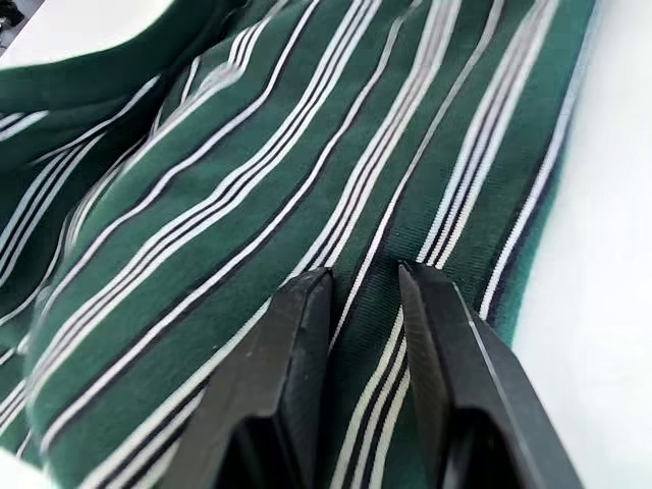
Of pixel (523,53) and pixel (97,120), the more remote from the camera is pixel (97,120).
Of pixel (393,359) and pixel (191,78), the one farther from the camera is pixel (191,78).
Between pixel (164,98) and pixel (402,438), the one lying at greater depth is pixel (164,98).
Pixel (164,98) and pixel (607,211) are 197 millimetres apart.
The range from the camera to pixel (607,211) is 90 millimetres.
